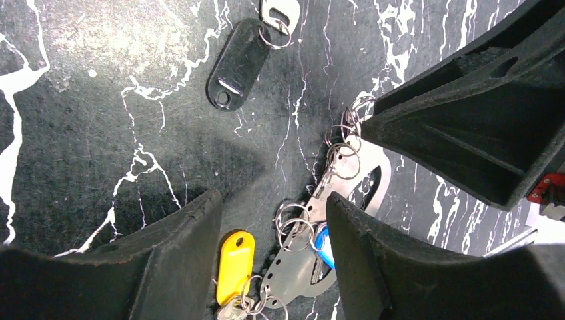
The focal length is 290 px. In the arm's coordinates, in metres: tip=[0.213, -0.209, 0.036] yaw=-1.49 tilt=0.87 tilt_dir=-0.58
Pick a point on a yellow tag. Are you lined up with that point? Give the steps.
Yellow tag: at (238, 248)
Spot straight below the gripper: (251, 186)
Offset right in the picture ~ -0.010 m
Offset up in the picture ~ -0.035 m
Picture right, in the arm's axes = (cos(yaw), sin(yaw)) = (cos(-1.49), sin(-1.49)) = (0.081, -0.997)
Picture up, in the arm's axes = (-sin(yaw), cos(yaw)) = (0.997, 0.081)
Move = offset right * picture right + offset up * picture up = -0.010 * (0.081, -0.997) + (-0.035) * (0.997, 0.081) = (-0.036, 0.007) m
Goal = tip + move = (0.213, -0.209) + (-0.036, 0.007) = (0.177, -0.202) m
Distance to move = sqrt((-0.036)**2 + 0.007**2) = 0.037 m
Lined up (within 0.02 m)? 0.037 >= 0.02, so no
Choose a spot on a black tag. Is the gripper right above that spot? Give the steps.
Black tag: at (246, 50)
Spot straight below the gripper: (251, 186)
Offset right in the picture ~ -0.004 m
Offset up in the picture ~ 0.074 m
Picture right, in the arm's axes = (cos(yaw), sin(yaw)) = (cos(-1.49), sin(-1.49)) = (0.081, -0.997)
Picture up, in the arm's axes = (-sin(yaw), cos(yaw)) = (0.997, 0.081)
Move = offset right * picture right + offset up * picture up = -0.004 * (0.081, -0.997) + 0.074 * (0.997, 0.081) = (0.073, 0.010) m
Goal = tip + move = (0.213, -0.209) + (0.073, 0.010) = (0.286, -0.199) m
Distance to move = sqrt(0.073**2 + 0.010**2) = 0.074 m
Lined up (within 0.02 m)? 0.074 >= 0.02, so no
